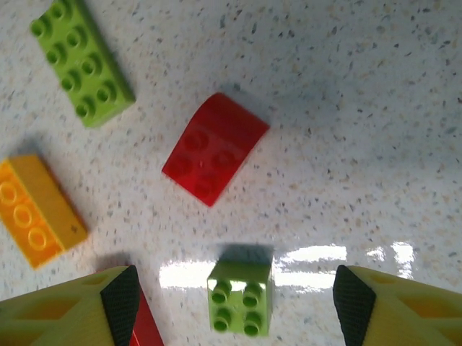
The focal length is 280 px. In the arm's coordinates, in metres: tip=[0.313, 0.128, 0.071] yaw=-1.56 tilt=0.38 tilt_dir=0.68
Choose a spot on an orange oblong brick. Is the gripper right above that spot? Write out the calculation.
Orange oblong brick: pixel (39, 218)
Spot straight below the gripper: (263, 220)
Error right in the picture ≈ -0.130 m
Error up in the picture ≈ -0.001 m
Picture right, in the arm's axes = (cos(yaw), sin(yaw)) = (cos(-1.56), sin(-1.56)) = (0.011, -1.000)
Picture up, in the arm's axes = (-sin(yaw), cos(yaw)) = (1.000, 0.011)
Move = error right × picture right + error up × picture up = -0.130 × (0.011, -1.000) + (-0.001) × (1.000, 0.011) = (-0.002, 0.130) m
New position = tip + move = (0.313, 0.128) + (-0.002, 0.130) = (0.311, 0.258) m
Length of the move = √((-0.002)² + 0.130²) = 0.130 m
Lined up (within 0.02 m)? 0.130 ≥ 0.02, so no
